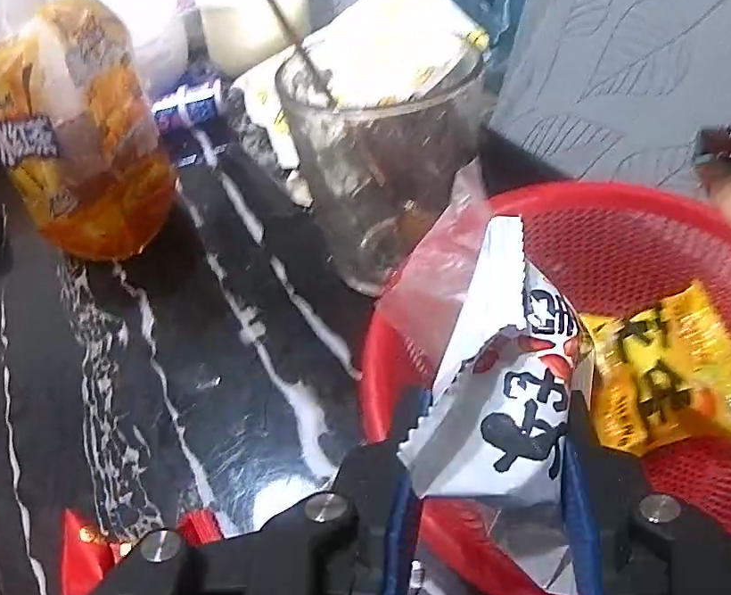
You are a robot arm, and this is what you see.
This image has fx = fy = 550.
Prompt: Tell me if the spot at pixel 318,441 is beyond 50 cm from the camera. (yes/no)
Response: No

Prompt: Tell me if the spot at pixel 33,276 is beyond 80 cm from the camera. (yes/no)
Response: No

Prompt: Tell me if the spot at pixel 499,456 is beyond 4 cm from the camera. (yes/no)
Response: Yes

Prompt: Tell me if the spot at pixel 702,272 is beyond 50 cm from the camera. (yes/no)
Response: No

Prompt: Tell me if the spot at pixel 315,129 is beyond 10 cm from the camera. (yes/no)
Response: Yes

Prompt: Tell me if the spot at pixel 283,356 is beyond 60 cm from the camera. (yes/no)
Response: No

